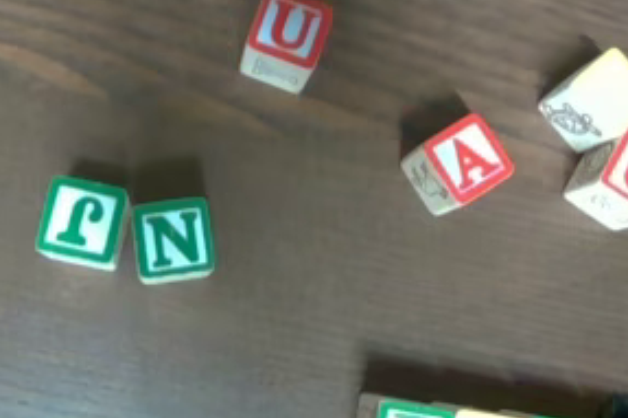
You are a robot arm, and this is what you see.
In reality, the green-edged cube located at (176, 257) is 28 millimeters wide.
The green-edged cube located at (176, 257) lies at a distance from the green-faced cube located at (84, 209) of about 40 millimeters.
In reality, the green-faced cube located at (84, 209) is 31 millimeters wide.
